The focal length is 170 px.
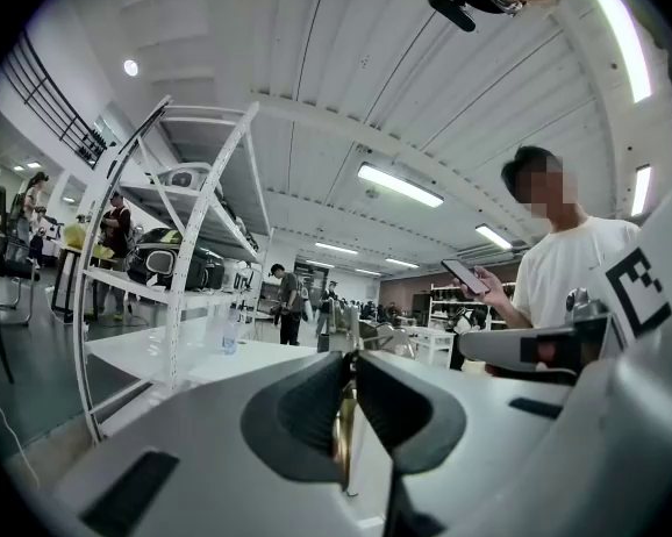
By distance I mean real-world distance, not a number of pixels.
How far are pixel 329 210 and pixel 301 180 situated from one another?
2.895ft

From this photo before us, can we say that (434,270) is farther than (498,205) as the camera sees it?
Yes

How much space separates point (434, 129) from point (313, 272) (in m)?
4.60

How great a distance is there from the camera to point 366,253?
4852 mm

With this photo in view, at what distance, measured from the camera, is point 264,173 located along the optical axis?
8.236 feet

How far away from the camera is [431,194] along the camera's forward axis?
6.104 ft

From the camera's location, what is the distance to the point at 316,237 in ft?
16.05

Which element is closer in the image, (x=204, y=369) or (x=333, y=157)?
(x=204, y=369)

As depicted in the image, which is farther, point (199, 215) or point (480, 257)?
point (480, 257)

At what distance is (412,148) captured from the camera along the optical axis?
1617mm

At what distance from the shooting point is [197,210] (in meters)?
0.55

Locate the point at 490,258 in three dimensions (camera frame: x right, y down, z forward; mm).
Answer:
(3970, -263, 3622)

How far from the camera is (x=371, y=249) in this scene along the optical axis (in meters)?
4.95

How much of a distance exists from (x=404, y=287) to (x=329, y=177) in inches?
159.58

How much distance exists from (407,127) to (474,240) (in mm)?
3315

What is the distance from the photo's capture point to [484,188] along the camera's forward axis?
1859 millimetres

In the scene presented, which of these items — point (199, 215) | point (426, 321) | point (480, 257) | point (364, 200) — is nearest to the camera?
point (199, 215)

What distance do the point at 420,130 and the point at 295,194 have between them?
2279 millimetres

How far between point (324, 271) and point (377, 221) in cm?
243.2

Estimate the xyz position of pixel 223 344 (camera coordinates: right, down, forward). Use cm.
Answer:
(-55.8, 37.5, 75.5)

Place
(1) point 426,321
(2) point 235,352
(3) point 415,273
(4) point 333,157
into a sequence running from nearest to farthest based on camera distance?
(2) point 235,352 < (4) point 333,157 < (1) point 426,321 < (3) point 415,273

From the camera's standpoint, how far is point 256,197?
1.34 metres

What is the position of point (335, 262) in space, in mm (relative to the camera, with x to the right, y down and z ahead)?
(-19, -188, 5144)
